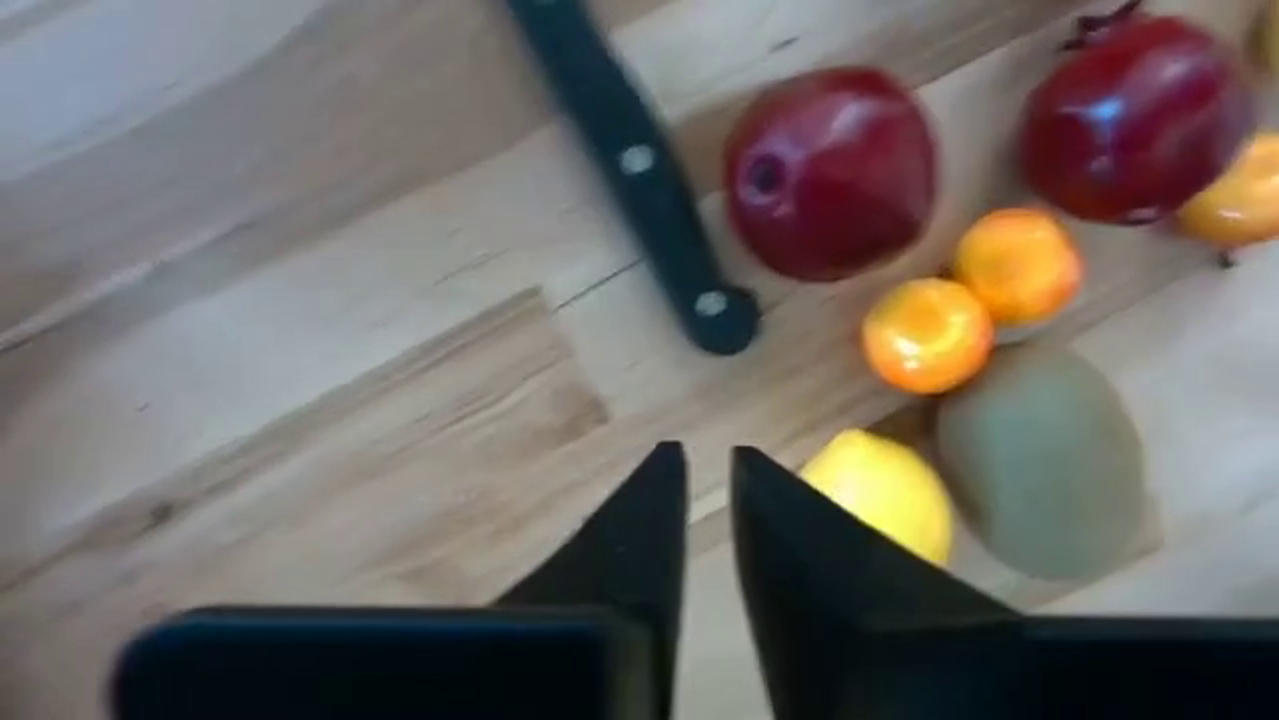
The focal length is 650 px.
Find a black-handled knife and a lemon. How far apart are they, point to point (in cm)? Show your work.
Black-handled knife: pixel (716, 309), depth ≈ 16.7 cm
Lemon: pixel (868, 471), depth ≈ 17.3 cm
Difference in the image plane ≈ 6.0 cm
Depth difference = 17.3 − 16.7 = 0.6 cm
Straight-line distance = √(difference in the image plane² + depth difference²) = √(6.0² + 0.6²) = 6.0 cm
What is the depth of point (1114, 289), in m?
0.22
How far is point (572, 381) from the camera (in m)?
0.17
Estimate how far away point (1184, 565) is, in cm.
28.2
